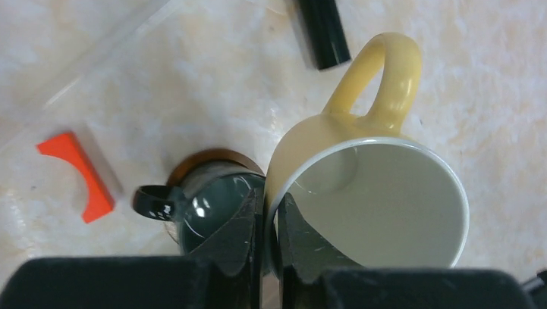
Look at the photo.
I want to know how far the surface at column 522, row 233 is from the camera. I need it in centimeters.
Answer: 51.2 centimeters
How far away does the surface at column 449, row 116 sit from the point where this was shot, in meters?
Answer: 0.431 meters
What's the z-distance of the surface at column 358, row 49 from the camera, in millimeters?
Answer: 372 millimeters
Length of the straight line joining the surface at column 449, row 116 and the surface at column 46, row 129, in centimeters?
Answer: 45.3 centimeters
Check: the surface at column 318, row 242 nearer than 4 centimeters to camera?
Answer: No
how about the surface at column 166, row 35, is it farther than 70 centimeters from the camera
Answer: No
